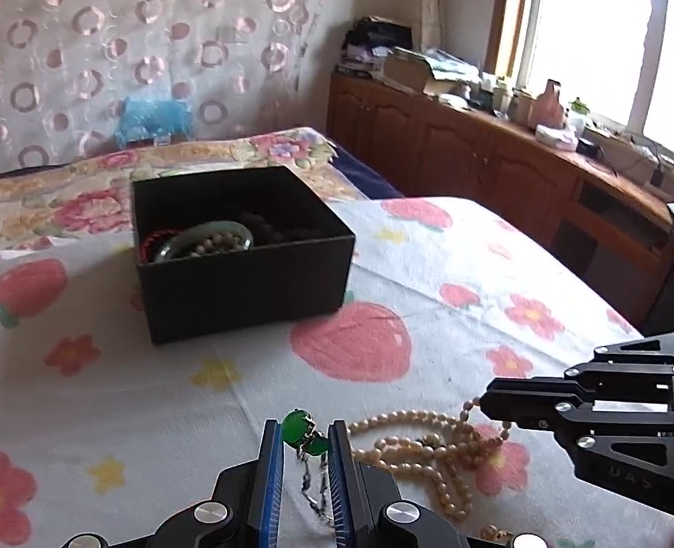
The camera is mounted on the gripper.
| wooden cabinet (x, y) | x=501, y=156 |
